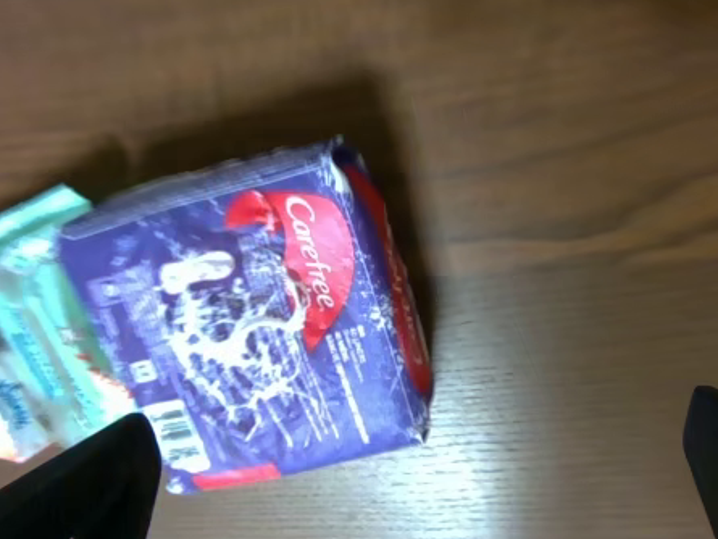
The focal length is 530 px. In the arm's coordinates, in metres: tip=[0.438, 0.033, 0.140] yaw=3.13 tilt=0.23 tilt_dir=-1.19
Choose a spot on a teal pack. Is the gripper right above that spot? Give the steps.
Teal pack: at (20, 297)
Going straight down, the gripper lands at: (437, 261)
Error right in the picture ≈ -0.168 m
Error up in the picture ≈ -0.008 m
Picture right, in the arm's axes = (cos(yaw), sin(yaw)) = (cos(3.13), sin(3.13)) = (-1.000, 0.012)
Picture up, in the arm's axes = (-sin(yaw), cos(yaw)) = (-0.012, -1.000)
Move = error right · picture right + error up · picture up = -0.168 · (-1.000, 0.012) + (-0.008) · (-0.012, -1.000) = (0.168, 0.006) m
Target = tip + move = (0.438, 0.033) + (0.168, 0.006) = (0.606, 0.039) m
Distance to move = √(0.168² + 0.006²) = 0.168 m
Lined up (within 0.02 m)? 0.168 ≥ 0.02, so no
